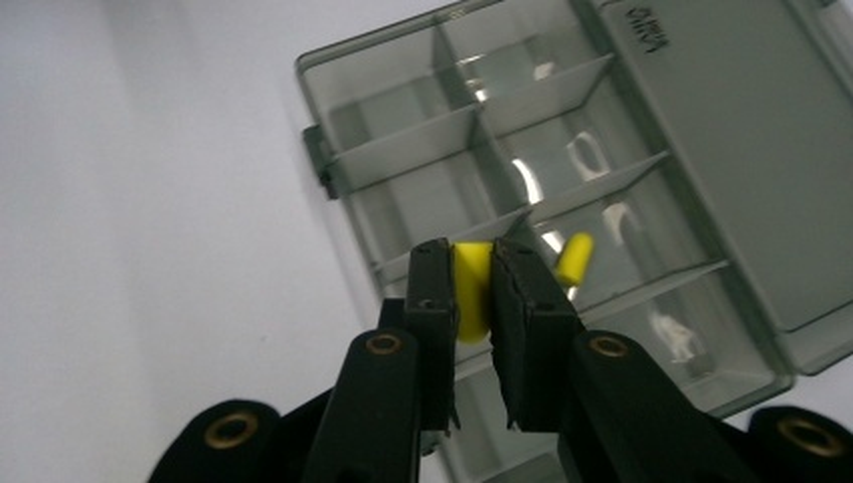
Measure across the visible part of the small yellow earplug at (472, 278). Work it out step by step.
Physical size ≈ 2.1 cm
Opposite edges: (472, 242), (472, 343)
Apparent size = 343 - 242 = 101 px
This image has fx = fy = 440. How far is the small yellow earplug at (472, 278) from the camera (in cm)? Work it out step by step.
Distance from the camera = focal length × physical size / apparent size = 440 × 2.1 / 101 = 9.1 cm
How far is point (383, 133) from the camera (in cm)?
22.3
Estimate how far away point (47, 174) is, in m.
0.224
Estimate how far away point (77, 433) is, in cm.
19.7
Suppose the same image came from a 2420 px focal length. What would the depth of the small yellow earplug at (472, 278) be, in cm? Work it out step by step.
Distance from the camera = focal length × physical size / apparent size = 2420 × 2.1 / 101 = 50.3 cm
